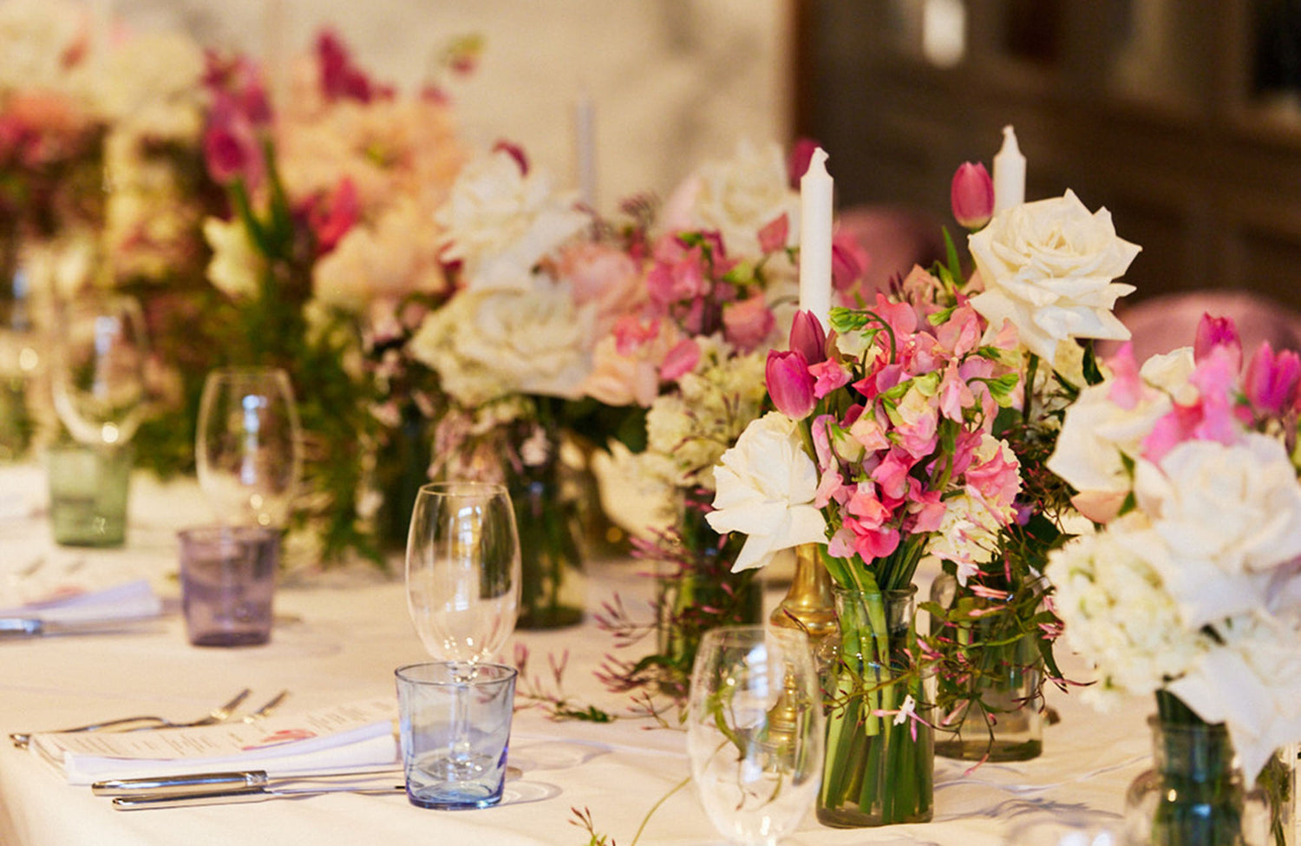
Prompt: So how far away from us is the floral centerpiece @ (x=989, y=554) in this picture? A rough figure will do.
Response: 1.5 meters

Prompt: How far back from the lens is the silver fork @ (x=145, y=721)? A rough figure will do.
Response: 1.8 meters

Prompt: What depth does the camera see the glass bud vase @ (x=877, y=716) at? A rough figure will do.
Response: 1.5 meters

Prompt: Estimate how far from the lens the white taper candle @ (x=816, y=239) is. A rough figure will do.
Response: 1.6 meters

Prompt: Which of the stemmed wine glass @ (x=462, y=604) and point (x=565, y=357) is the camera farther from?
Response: Point (x=565, y=357)

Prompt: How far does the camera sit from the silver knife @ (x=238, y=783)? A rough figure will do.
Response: 1.6 meters

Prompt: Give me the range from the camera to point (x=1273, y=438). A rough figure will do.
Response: 1.3 meters

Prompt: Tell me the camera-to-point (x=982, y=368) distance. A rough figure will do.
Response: 1.5 meters

